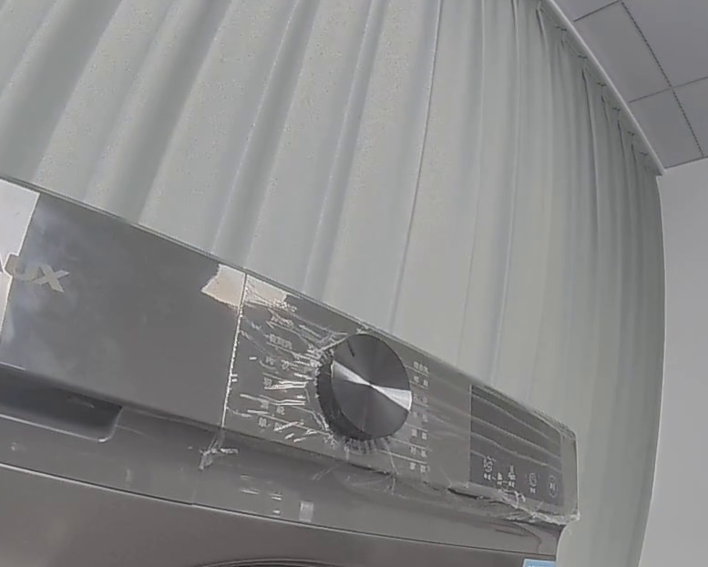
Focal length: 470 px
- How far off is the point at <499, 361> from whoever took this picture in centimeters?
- about 132.1 cm
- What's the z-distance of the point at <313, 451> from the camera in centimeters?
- about 23.3 cm
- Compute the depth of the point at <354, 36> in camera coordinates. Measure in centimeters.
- about 123.8 cm
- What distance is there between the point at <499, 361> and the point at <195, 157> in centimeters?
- about 95.0 cm
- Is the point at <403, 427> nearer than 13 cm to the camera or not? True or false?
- false
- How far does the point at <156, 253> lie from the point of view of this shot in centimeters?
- about 21.8 cm
